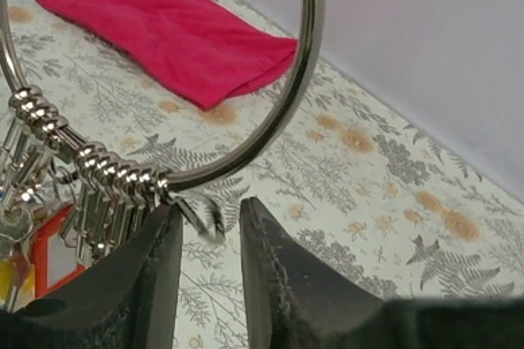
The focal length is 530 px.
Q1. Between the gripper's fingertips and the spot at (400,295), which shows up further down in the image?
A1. The spot at (400,295) is further down in the image.

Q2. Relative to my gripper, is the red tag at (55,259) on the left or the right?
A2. The red tag at (55,259)? left.

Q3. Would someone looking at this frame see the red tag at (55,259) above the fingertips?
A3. No.

